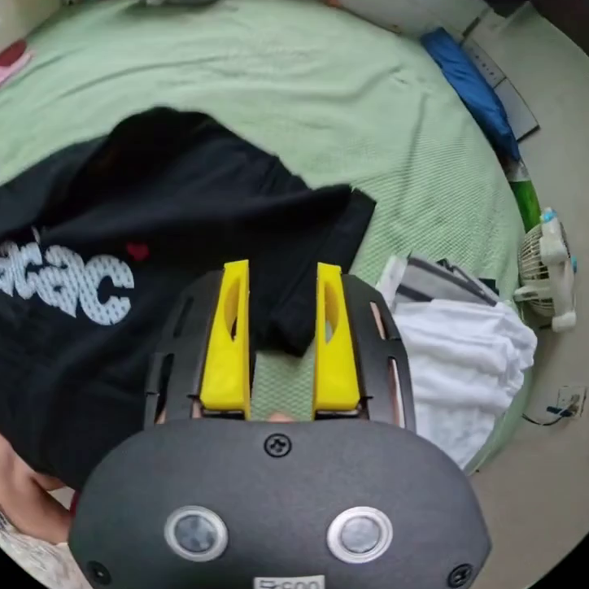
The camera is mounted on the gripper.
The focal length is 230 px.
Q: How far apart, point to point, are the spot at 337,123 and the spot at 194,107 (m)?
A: 0.211 meters
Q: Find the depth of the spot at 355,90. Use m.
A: 0.305 meters
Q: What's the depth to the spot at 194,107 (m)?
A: 0.227 meters
